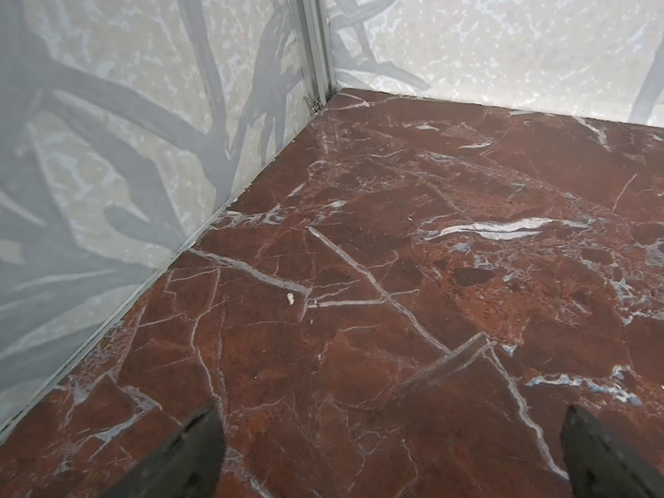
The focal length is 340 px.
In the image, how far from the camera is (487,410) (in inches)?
6.57

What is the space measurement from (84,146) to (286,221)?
14.4 cm

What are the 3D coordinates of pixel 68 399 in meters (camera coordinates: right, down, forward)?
(-0.139, 0.075, 0.218)

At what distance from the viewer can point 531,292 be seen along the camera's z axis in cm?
20.3

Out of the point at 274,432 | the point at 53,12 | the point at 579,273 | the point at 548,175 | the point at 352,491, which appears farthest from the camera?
the point at 548,175

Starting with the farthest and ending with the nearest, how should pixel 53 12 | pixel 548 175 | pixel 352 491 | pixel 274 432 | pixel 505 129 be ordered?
pixel 505 129 > pixel 548 175 > pixel 53 12 > pixel 274 432 > pixel 352 491

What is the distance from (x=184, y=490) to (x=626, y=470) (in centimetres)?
9.6

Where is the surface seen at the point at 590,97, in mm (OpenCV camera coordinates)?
(291, -160, 334)

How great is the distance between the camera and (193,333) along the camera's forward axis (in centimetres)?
23.1

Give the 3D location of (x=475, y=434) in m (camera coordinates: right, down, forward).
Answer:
(0.071, 0.084, 0.161)

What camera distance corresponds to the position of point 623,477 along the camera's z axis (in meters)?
0.062

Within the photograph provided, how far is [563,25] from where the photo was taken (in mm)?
308

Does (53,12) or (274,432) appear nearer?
(274,432)

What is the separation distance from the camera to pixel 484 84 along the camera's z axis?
1.258 feet

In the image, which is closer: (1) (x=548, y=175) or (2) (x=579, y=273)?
(2) (x=579, y=273)

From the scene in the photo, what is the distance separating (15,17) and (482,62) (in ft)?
1.283

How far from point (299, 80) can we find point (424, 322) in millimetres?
367

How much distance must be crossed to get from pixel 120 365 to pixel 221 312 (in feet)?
0.189

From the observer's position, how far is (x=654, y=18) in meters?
0.269

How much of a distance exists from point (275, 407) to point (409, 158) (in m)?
0.224

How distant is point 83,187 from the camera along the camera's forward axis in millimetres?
278

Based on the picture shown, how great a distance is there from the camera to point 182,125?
33.1 cm

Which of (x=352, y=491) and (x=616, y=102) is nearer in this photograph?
(x=352, y=491)
